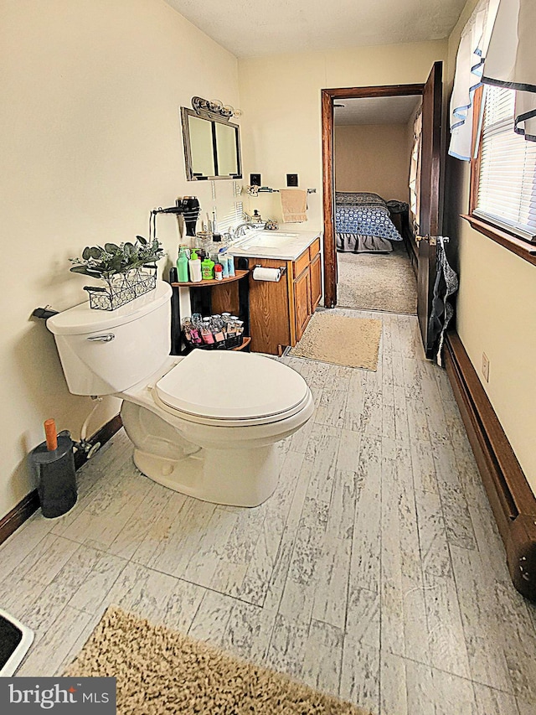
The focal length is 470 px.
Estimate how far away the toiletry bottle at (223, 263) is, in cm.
304.3
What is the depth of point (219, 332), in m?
2.947
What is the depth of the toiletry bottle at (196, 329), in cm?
292.0
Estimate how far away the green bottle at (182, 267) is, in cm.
286.9
